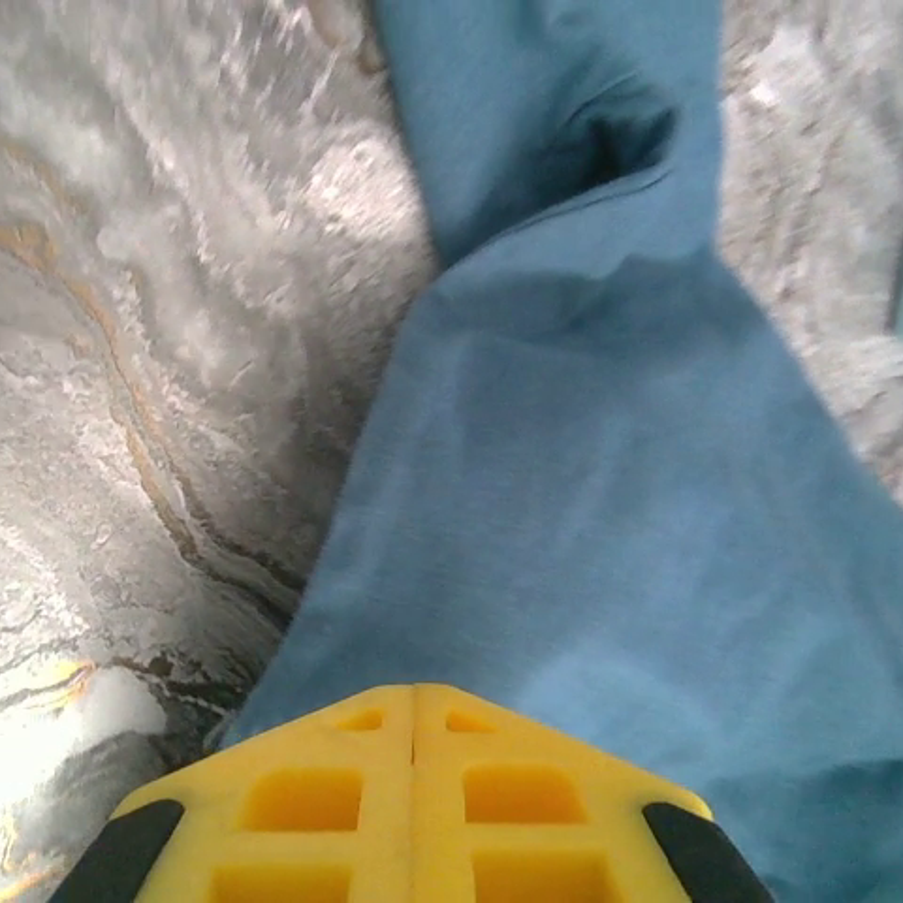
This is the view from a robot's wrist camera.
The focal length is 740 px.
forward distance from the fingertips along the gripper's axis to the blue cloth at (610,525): 0.05 m
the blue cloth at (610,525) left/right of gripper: Right
